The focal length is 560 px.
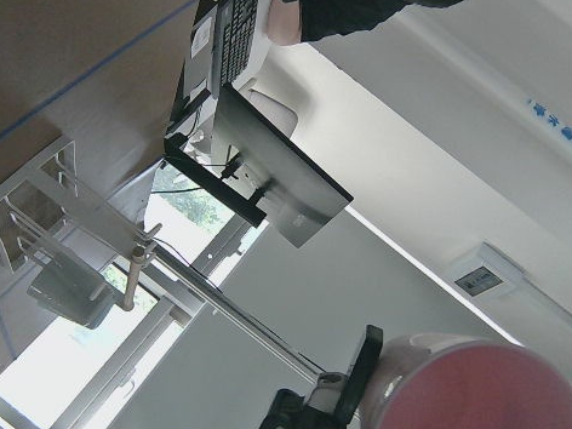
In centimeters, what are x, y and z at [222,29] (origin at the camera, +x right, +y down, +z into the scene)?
(-13.5, -39.3, 119.7)

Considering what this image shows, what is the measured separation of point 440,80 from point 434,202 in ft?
1.81

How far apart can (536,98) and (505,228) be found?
725 mm

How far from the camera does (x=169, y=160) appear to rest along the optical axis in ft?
4.05

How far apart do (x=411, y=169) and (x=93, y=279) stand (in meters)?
2.03

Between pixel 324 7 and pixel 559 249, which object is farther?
pixel 559 249

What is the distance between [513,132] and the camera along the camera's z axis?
7.974ft

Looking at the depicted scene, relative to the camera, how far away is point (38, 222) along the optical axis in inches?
31.75

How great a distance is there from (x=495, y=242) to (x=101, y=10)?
2316 mm

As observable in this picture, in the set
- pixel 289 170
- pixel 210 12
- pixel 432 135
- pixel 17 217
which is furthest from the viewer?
pixel 432 135

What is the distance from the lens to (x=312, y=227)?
125.8 centimetres

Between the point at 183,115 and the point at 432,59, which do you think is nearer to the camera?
the point at 183,115

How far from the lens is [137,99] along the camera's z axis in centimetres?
81.9

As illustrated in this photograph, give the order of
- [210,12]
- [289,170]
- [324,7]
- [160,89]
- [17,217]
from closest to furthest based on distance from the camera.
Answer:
1. [17,217]
2. [160,89]
3. [210,12]
4. [289,170]
5. [324,7]

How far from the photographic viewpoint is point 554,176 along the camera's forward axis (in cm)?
241.3

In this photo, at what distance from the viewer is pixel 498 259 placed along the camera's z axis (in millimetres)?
2587

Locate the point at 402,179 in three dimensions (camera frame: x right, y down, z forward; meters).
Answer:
(0.544, -0.161, 2.619)

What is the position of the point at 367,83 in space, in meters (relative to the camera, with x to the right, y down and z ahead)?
(0.342, -0.550, 2.351)

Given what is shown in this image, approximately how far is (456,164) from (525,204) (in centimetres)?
33.0

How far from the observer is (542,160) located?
2423 mm

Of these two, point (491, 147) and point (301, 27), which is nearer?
point (301, 27)

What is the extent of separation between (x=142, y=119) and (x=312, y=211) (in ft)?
1.39

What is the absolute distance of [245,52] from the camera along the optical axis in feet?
4.79
